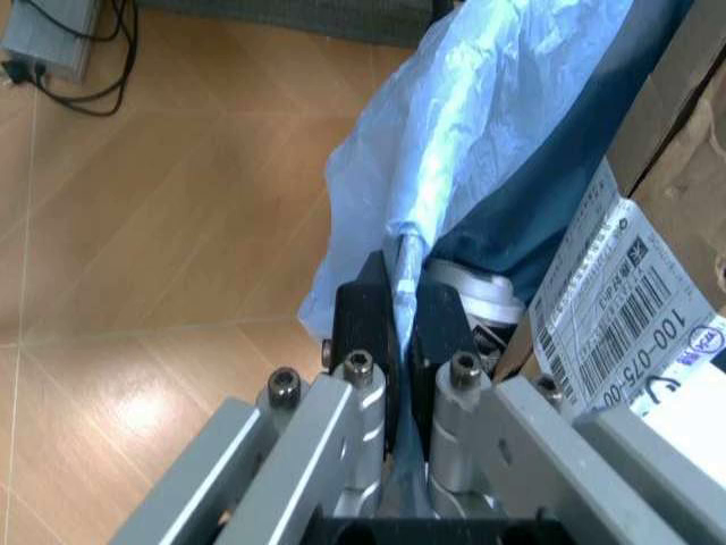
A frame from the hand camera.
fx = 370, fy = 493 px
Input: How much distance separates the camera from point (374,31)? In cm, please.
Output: About 102.8 cm.
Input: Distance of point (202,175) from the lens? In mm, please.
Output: About 852 mm.
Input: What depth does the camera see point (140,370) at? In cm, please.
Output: About 74.3 cm.
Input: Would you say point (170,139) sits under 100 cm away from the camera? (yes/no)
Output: Yes.
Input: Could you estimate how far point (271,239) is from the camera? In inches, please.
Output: About 34.2 in.
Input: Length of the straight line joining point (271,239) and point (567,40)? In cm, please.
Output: About 80.4 cm.
